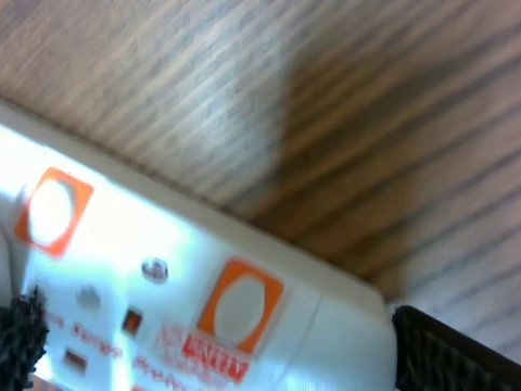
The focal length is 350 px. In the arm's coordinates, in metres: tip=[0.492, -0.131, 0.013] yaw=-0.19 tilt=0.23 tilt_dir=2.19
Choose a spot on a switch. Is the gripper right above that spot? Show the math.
Switch: pixel (241, 306)
Where the gripper would land: (220, 323)
Gap right in the picture: about 0.006 m
Gap up in the picture: about 0.009 m
Picture right, in the arm's axes = (cos(yaw), sin(yaw)) = (cos(-0.19), sin(-0.19)) = (0.982, -0.189)
Picture up, in the arm's axes = (-sin(yaw), cos(yaw)) = (0.189, 0.982)
Move = gap right * picture right + gap up * picture up = 0.006 * (0.982, -0.189) + 0.009 * (0.189, 0.982) = (0.008, 0.008) m
Target = tip + move = (0.492, -0.131) + (0.008, 0.008) = (0.500, -0.123) m
Distance to move = sqrt(0.008^2 + 0.008^2) = 0.011 m
Lined up (within 0.02 m)? 0.011 < 0.02, so yes
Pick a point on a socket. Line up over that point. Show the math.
Socket: pixel (127, 244)
Where the gripper would land: (220, 323)
Gap right in the picture: about -0.022 m
Gap up in the picture: about 0.023 m
Picture right, in the arm's axes = (cos(yaw), sin(yaw)) = (cos(-0.19), sin(-0.19)) = (0.982, -0.189)
Picture up, in the arm's axes = (-sin(yaw), cos(yaw)) = (0.189, 0.982)
Move = gap right * picture right + gap up * picture up = -0.022 * (0.982, -0.189) + 0.023 * (0.189, 0.982) = (-0.017, 0.027) m
Target = tip + move = (0.492, -0.131) + (-0.017, 0.027) = (0.475, -0.104) m
Distance to move = sqrt((-0.017)^2 + 0.027^2) = 0.032 m
Lined up to begin with (within 0.02 m)? 0.032 >= 0.02, so no
